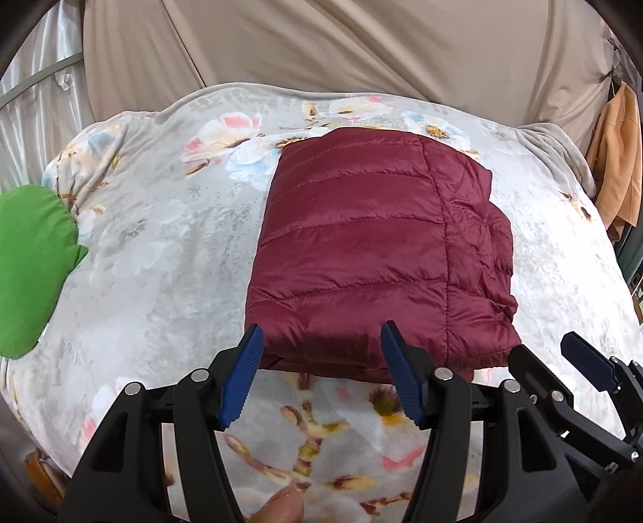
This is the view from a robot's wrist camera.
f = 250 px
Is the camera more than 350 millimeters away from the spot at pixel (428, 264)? no
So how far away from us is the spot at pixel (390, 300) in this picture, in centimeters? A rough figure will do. About 17 centimeters.
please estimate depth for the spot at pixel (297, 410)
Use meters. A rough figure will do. About 0.20 meters.
